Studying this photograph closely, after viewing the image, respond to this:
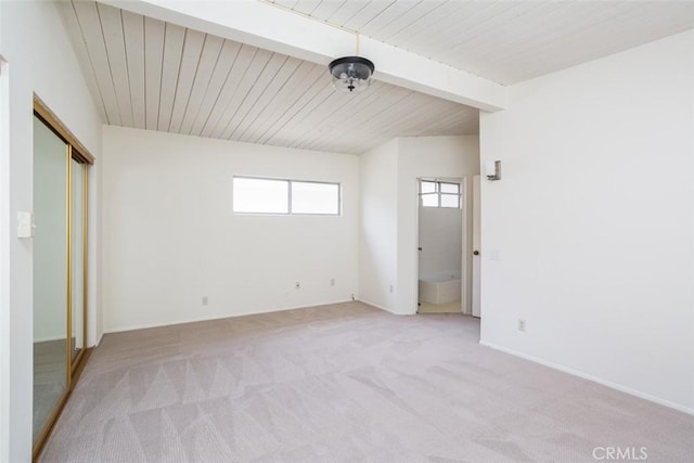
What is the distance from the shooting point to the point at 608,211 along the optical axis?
8.80 feet

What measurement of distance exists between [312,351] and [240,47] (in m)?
2.76

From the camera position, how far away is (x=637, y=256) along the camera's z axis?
8.34 feet

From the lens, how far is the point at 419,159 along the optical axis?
4.90 meters

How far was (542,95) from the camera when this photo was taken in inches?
121

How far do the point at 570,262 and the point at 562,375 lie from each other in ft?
3.14

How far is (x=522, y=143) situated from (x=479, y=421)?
2.47m

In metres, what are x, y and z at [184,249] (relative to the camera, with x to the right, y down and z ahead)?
(-2.17, 0.25, 4.52)

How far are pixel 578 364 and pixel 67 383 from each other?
4.08m

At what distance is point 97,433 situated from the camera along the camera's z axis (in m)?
2.06

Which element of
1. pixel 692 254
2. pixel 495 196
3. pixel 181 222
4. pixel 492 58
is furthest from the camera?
pixel 181 222

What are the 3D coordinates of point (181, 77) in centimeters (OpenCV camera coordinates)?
(-141, -131, 288)

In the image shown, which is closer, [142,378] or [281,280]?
[142,378]

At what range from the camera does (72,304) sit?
9.13ft

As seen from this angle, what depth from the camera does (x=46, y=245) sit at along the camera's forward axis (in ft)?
7.02

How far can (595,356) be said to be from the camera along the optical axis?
275 cm

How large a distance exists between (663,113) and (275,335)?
13.2 ft

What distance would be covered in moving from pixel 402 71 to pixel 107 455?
10.2ft

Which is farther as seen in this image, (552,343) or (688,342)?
(552,343)

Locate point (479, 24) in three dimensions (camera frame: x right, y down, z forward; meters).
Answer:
(0.88, -1.37, 2.24)

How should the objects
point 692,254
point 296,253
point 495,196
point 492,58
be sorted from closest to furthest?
point 692,254, point 492,58, point 495,196, point 296,253

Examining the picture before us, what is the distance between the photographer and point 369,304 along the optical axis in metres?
5.50

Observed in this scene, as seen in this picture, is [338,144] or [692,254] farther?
[338,144]
